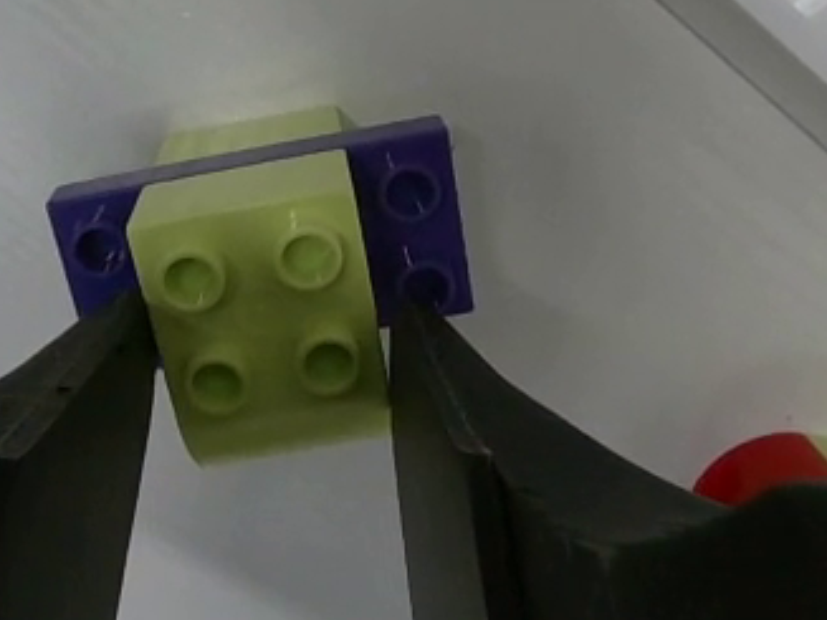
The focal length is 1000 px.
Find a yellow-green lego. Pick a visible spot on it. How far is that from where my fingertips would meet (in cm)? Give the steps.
Where the fingertips would meet: pixel (268, 313), depth ≈ 14.9 cm
Yellow-green lego: pixel (249, 254), depth ≈ 13.5 cm
Forward = object depth - fingertip depth = 13.5 - 14.9 = -1.4 cm
Right of the fingertips ≈ -0.2 cm
Down from the fingertips ≈ -1.0 cm
Total distance = sqrt(forward^2 + right^2 + down^2) = sqrt((-1.4)^2 + (-0.2)^2 + (-1.0)^2) = 1.7 cm
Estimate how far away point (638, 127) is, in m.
0.180
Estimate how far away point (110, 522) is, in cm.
11.6
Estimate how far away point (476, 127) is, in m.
0.180
